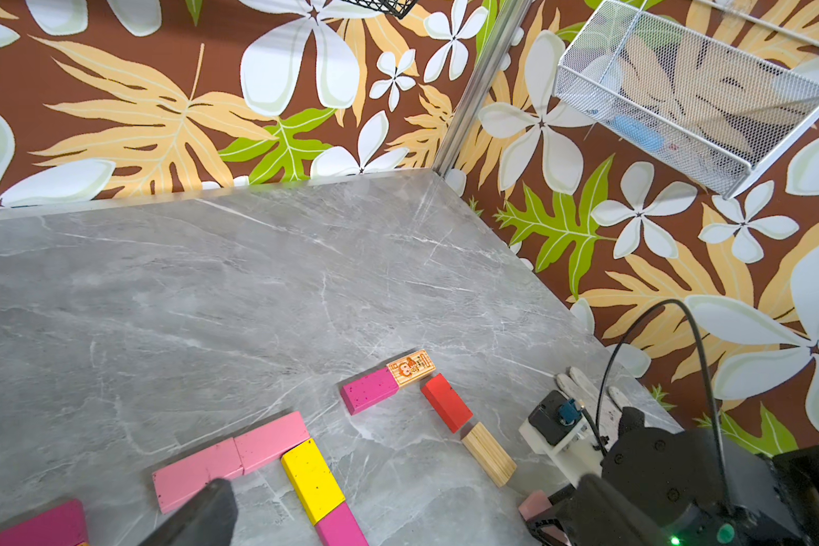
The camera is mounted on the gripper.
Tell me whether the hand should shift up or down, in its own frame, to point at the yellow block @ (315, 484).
down
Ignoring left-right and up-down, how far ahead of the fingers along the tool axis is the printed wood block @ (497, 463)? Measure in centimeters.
approximately 20.7 cm
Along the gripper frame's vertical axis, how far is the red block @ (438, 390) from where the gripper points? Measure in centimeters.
19.2 cm down
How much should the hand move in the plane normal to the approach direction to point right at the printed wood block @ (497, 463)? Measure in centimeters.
10.4 cm to the right, 23.8 cm down
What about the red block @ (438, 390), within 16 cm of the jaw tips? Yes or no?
no
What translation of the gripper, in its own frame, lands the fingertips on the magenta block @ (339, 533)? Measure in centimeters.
5.2 cm to the left, 20.9 cm down, 11.8 cm forward
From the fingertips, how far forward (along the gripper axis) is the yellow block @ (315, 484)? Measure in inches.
approximately 5.7 in
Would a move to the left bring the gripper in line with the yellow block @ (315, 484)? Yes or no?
yes
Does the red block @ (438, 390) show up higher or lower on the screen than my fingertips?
higher
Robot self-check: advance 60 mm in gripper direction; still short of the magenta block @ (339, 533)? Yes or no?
yes
